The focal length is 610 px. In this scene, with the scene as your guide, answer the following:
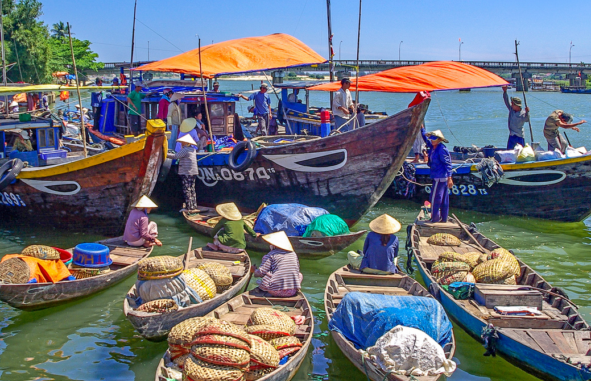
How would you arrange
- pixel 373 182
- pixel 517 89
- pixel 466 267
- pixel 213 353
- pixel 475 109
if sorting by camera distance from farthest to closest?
pixel 475 109, pixel 517 89, pixel 373 182, pixel 466 267, pixel 213 353

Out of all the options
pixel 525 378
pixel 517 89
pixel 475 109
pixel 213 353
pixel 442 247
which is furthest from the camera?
pixel 475 109

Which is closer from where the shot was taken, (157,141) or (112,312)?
(112,312)

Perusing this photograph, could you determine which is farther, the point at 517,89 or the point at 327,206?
the point at 517,89

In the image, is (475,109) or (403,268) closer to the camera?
(403,268)

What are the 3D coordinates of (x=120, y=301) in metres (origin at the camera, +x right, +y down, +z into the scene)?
(-2.51, 1.59, 8.76)

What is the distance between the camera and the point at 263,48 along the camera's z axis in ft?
54.2

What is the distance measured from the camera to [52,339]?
756 cm

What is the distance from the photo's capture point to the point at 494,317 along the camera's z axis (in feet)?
21.6

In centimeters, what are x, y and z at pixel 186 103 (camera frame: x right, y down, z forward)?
(-269, -216, 1491)

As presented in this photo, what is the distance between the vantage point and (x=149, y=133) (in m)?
10.7

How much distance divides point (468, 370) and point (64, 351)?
15.5ft

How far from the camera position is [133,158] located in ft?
36.2

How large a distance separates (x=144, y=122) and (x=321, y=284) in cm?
767

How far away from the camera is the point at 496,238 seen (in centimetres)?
1271

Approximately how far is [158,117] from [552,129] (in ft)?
30.6

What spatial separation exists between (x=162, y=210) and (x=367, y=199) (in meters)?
5.14

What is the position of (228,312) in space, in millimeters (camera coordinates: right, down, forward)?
(-767, 1390, 6962)

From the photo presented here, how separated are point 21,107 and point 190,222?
57.0 ft

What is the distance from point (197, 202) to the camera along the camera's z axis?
1386cm

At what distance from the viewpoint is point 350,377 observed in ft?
21.6

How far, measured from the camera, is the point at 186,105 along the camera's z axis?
49.1 ft

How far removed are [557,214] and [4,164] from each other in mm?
11882
